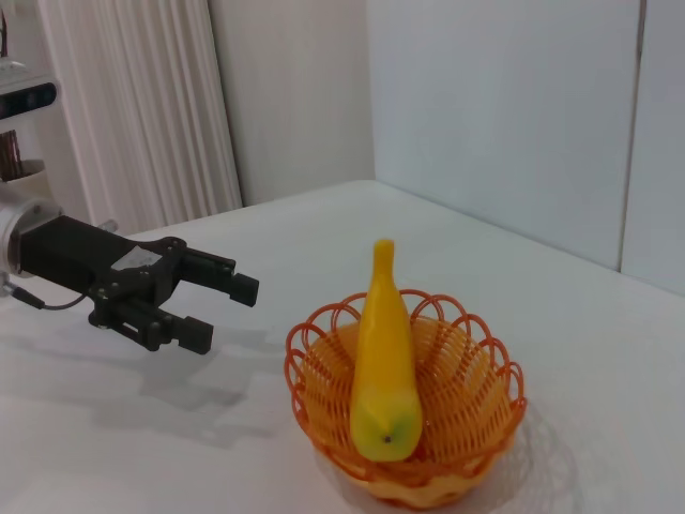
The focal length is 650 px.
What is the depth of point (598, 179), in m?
0.54
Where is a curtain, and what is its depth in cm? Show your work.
Location: (140, 108)
Endpoints: (66, 119), (222, 92)
Span in pixels = √((222 - 66)² + (119 - 92)²) = 158 px
Physical span ≈ 40.2 cm
Depth = focal length × physical span / span in pixels = 650 × 40.2 / 158 = 165.4 cm
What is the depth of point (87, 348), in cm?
51.7
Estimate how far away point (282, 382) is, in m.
0.44
